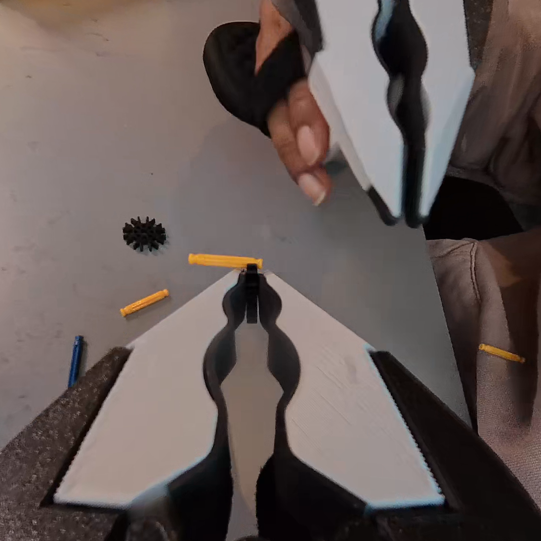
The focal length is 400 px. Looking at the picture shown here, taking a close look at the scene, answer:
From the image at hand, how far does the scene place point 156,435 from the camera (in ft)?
0.232

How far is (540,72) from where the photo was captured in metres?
0.321

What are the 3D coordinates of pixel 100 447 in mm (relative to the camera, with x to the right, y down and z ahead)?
(-31, 33, 68)

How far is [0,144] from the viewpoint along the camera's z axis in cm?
23.3

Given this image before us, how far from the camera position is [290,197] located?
0.912 ft

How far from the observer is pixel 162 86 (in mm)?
311

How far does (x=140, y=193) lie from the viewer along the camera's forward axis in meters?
0.241

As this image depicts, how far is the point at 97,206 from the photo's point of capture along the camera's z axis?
0.743 feet

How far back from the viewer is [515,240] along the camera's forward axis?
0.348 metres

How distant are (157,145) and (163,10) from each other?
0.181 metres

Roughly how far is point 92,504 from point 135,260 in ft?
0.541

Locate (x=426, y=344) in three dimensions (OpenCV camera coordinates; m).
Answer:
(0.091, 0.046, 0.234)

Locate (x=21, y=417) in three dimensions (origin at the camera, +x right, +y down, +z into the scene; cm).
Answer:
(-10.1, 6.0, 15.0)

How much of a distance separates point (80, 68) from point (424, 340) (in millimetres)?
296

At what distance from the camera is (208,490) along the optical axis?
0.216 feet
